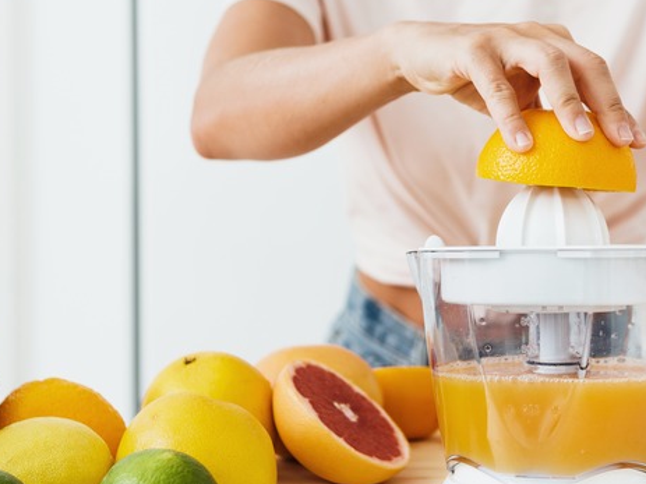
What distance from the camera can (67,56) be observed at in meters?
3.10

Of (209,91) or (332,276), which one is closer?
(209,91)

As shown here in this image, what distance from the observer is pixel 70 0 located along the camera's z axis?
312cm

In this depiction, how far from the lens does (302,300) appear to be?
3123mm

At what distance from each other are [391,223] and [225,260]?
152 centimetres

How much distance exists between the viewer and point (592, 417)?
2.46 ft

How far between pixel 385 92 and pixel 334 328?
801mm

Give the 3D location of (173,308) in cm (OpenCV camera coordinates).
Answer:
(-42, 19, 321)

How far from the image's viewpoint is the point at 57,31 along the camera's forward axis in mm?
3095

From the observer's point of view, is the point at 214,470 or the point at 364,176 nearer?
the point at 214,470

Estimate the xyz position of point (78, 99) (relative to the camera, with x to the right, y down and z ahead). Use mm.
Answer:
(-663, -387, 3123)

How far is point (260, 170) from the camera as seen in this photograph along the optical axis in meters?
3.11

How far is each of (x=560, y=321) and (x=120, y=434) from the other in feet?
1.24

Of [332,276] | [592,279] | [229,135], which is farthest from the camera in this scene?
[332,276]

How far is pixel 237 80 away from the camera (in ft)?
4.48

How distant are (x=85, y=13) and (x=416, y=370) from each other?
228 centimetres

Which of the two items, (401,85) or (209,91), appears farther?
(209,91)

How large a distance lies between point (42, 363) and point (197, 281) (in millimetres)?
478

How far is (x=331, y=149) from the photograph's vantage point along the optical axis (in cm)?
308

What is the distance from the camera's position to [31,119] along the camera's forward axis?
3.11 meters

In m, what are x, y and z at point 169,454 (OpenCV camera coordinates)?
(-0.09, 0.13, 0.70)

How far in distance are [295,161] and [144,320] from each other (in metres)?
0.63

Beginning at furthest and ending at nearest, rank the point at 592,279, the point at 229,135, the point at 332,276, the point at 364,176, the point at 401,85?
the point at 332,276
the point at 364,176
the point at 229,135
the point at 401,85
the point at 592,279
